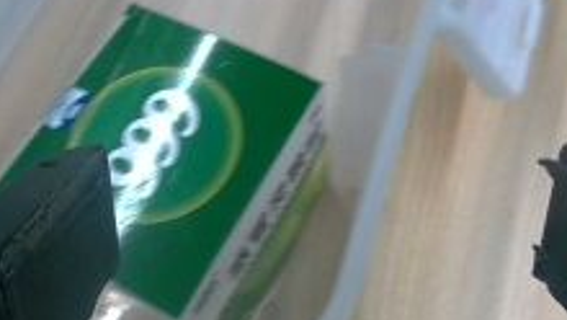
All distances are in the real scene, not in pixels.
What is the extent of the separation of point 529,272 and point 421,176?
0.193ft

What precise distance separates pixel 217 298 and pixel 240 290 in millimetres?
21

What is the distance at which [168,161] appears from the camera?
0.563 ft

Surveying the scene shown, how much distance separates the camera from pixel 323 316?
22.1 cm

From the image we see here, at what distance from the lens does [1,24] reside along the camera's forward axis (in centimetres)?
30.8

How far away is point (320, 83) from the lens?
18.0 cm

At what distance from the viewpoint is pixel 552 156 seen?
243 millimetres

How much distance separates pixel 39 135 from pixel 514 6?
6.61 inches

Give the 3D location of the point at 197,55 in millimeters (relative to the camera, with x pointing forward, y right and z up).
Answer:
(187, -28, 34)

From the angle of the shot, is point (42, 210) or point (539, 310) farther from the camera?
point (539, 310)

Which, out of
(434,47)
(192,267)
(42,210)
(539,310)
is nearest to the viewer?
(42,210)

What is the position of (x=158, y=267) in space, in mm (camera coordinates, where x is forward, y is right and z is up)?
(157, -35, -30)

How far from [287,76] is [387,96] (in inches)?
3.78

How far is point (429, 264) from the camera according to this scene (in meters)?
0.23

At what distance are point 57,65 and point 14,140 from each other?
4.5cm

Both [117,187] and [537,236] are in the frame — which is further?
[537,236]

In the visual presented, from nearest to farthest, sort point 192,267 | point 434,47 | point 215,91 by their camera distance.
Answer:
point 192,267 < point 215,91 < point 434,47

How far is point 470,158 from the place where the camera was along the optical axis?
0.808ft

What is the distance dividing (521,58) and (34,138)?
6.70 inches

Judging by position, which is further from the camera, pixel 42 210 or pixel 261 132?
pixel 261 132

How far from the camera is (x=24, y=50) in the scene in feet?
0.98

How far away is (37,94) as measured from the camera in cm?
28.5

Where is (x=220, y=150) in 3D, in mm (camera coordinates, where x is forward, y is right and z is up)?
(172, -19, 3)
